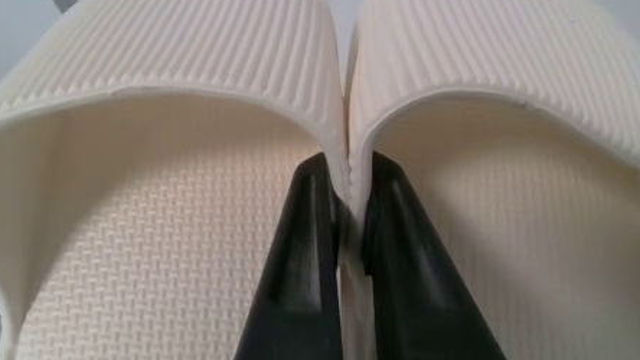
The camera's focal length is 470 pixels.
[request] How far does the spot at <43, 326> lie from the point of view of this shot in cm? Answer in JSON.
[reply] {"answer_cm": 19.0}
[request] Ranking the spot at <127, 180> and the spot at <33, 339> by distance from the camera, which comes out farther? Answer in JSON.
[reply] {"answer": "spot at <127, 180>"}
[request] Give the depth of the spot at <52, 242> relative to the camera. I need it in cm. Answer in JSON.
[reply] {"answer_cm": 22.3}
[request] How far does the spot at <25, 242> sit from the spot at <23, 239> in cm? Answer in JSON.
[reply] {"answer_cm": 0.3}
